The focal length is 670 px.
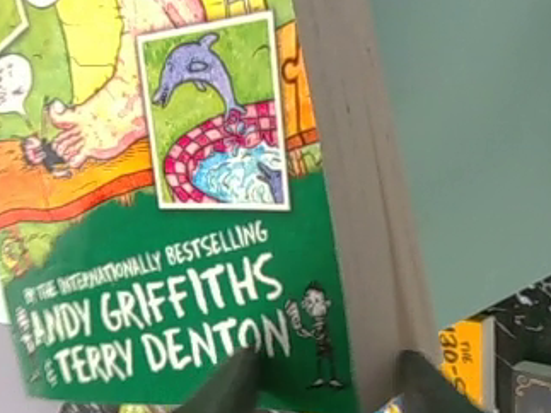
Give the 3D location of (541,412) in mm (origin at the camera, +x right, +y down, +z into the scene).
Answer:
(206, 158, 487)

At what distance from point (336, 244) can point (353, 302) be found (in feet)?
0.04

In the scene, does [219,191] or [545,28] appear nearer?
[219,191]

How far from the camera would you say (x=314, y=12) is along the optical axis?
0.444ft

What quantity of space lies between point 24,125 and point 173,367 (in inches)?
3.23

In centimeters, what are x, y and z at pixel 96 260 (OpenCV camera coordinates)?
(-4.7, 1.4, 17.9)

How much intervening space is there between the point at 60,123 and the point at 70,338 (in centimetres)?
5.9

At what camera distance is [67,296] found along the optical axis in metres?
0.19

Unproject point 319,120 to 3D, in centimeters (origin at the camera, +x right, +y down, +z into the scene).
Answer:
(0.9, -1.6, 13.2)

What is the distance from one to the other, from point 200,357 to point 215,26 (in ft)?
0.24

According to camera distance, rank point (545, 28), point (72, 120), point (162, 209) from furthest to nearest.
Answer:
point (545, 28)
point (72, 120)
point (162, 209)

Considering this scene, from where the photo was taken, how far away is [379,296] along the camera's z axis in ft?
0.44

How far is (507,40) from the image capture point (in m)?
0.27

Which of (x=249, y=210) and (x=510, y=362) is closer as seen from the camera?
(x=249, y=210)

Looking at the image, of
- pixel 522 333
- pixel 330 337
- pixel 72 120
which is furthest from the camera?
pixel 522 333

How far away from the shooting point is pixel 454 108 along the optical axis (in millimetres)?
243

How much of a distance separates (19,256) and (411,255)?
122mm

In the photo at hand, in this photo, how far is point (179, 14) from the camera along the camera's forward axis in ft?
0.49

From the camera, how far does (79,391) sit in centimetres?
19.2

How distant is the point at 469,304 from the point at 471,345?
0.980ft

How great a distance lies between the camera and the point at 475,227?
253 millimetres

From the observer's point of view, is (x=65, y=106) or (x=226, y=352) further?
(x=65, y=106)

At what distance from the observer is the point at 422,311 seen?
0.470ft
